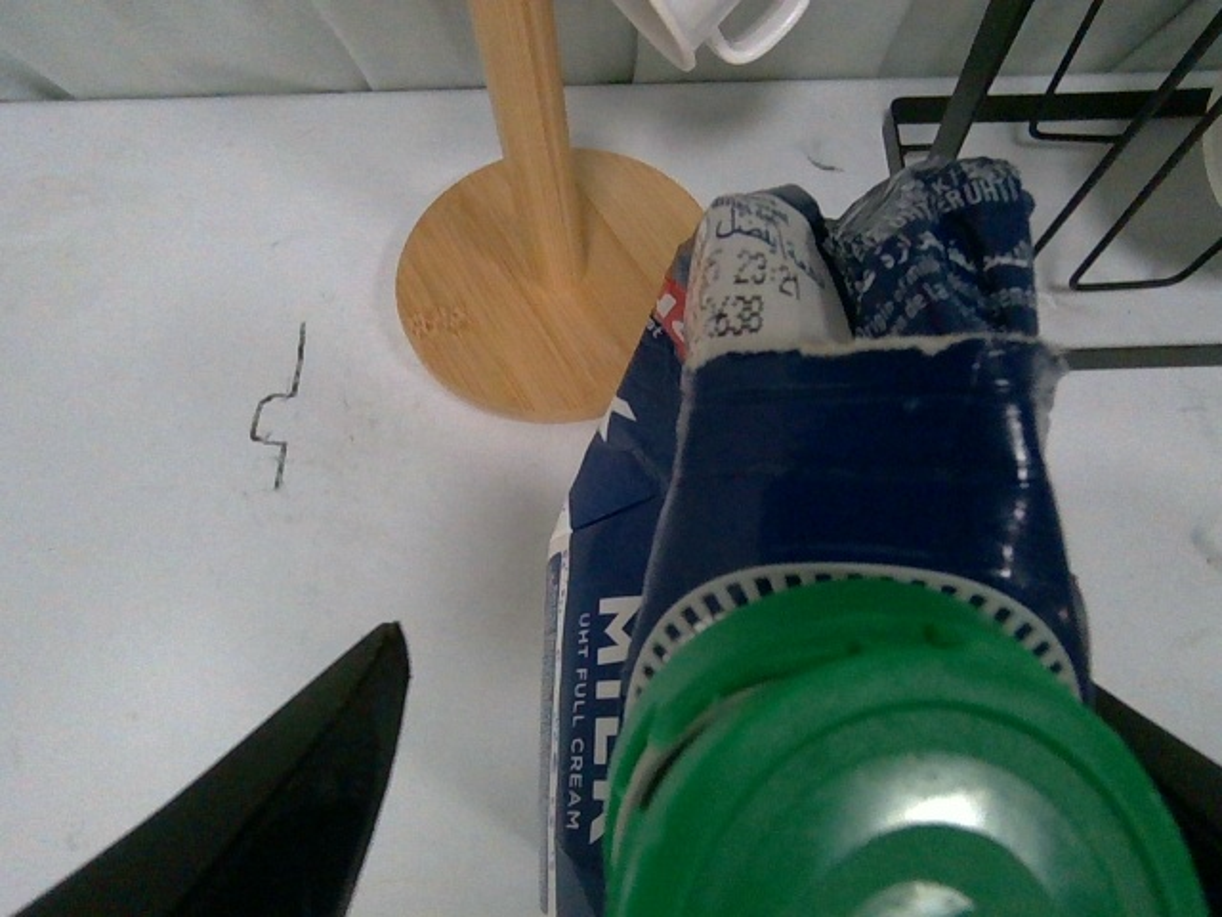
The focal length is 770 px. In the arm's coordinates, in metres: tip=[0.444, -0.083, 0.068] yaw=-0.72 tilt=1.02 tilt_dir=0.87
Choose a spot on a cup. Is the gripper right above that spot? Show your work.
Cup: at (676, 27)
Spot straight below the gripper: (678, 631)
Offset right in the picture ≈ 0.005 m
Offset up in the picture ≈ 0.159 m
Picture right, in the arm's axes = (cos(yaw), sin(yaw)) = (cos(-0.72), sin(-0.72)) = (0.752, -0.659)
Picture up, in the arm's axes = (-sin(yaw), cos(yaw)) = (0.659, 0.752)
Move = offset right × picture right + offset up × picture up = 0.005 × (0.752, -0.659) + 0.159 × (0.659, 0.752) = (0.109, 0.116) m
Target = tip + move = (0.444, -0.083) + (0.109, 0.116) = (0.553, 0.033) m
Length of the move = √(0.109² + 0.116²) = 0.159 m
Lined up (within 0.02 m)? 0.159 ≥ 0.02, so no
